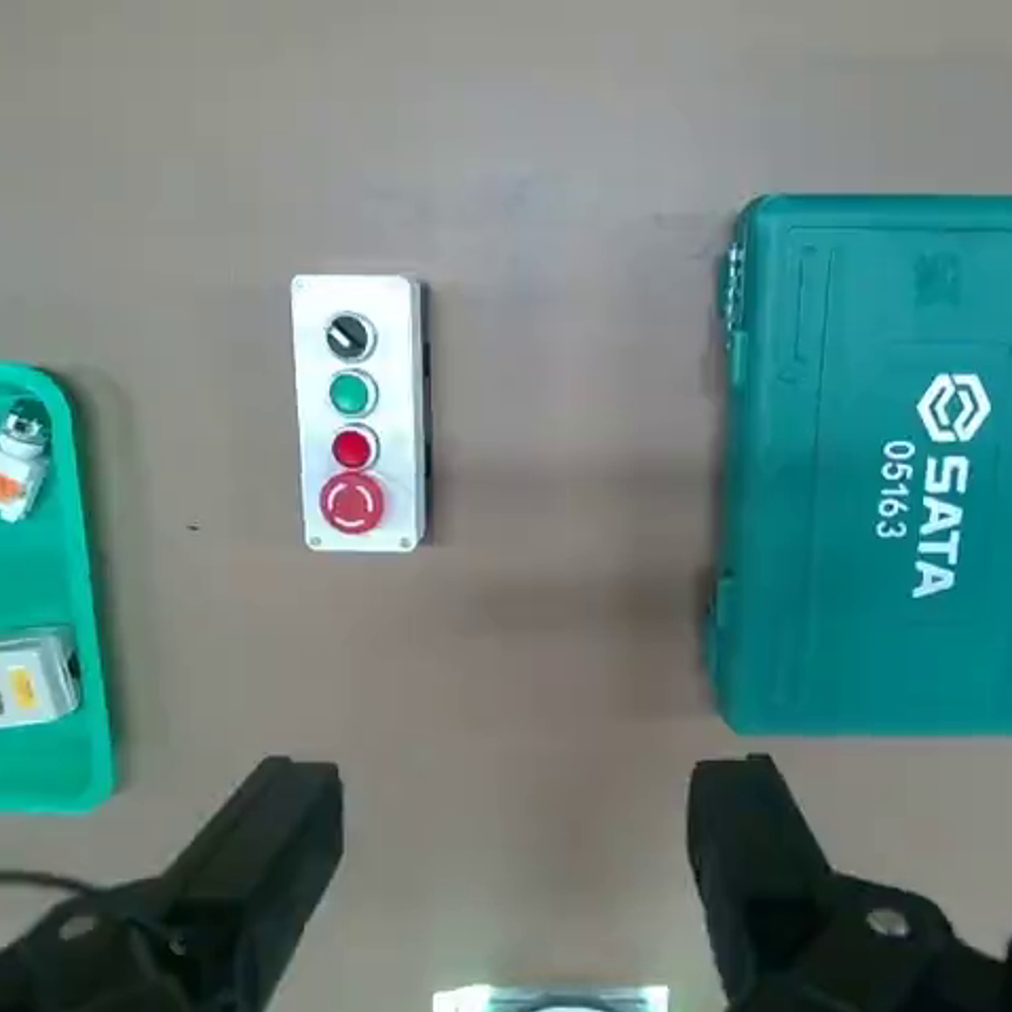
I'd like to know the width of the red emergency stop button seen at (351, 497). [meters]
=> Somewhere near 0.038 m.
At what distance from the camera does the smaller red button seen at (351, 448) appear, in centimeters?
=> Depth: 49.6 cm.
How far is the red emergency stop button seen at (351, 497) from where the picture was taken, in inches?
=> I'd say 19.4 in.
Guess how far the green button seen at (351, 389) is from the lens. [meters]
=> Roughly 0.489 m from the viewpoint.
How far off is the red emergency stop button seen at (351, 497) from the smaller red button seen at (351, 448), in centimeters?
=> approx 3.0 cm
